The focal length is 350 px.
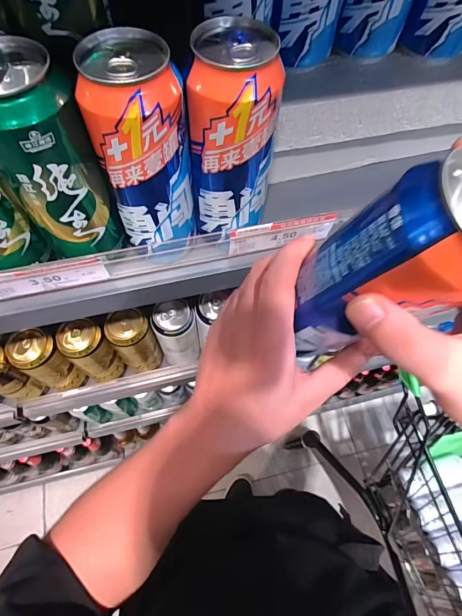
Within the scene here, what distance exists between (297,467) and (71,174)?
1444 mm

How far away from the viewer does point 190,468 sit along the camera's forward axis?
26.2 cm

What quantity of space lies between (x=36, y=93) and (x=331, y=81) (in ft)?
0.777

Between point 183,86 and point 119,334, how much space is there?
357mm

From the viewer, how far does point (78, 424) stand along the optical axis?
3.074ft

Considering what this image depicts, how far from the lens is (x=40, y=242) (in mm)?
302

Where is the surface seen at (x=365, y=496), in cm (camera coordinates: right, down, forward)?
(39.1, 54.7, 103.0)

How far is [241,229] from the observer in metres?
0.311

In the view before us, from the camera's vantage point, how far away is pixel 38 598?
24.6 cm

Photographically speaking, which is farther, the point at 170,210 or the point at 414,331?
the point at 170,210

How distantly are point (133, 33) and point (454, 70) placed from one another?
0.297 meters

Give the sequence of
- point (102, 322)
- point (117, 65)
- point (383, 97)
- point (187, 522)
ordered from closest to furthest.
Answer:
point (117, 65), point (383, 97), point (187, 522), point (102, 322)

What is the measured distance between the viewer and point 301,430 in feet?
4.783

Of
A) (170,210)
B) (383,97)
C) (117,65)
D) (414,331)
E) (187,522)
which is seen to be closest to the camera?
(414,331)

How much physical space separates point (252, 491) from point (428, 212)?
1421mm

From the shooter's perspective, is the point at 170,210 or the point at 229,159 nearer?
the point at 229,159

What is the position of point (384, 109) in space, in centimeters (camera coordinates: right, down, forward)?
(14.2, -18.3, 32.7)

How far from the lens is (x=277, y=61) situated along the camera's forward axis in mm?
213

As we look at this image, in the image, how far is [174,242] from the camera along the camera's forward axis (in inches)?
12.26

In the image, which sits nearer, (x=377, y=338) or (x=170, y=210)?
(x=377, y=338)

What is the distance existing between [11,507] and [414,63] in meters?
1.752

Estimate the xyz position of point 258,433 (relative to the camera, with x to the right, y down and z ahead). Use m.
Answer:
(0.019, 0.087, 0.245)

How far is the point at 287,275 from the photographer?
216 millimetres
